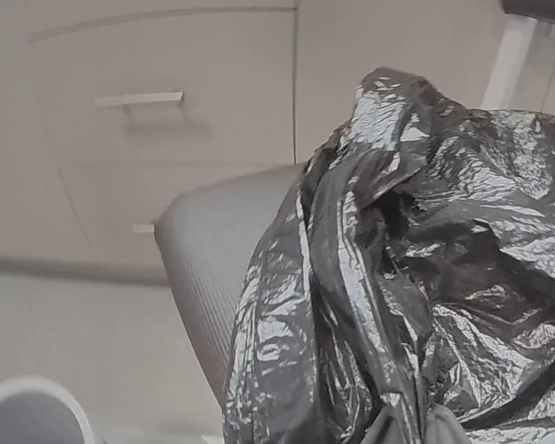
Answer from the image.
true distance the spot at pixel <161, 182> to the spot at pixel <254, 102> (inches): 8.7
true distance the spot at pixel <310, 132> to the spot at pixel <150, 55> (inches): 10.2
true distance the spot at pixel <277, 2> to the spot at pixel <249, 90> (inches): 4.9
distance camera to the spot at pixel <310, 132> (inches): 19.1
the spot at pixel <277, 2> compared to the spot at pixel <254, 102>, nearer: spot at pixel <277, 2>
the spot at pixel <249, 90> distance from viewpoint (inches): 18.4
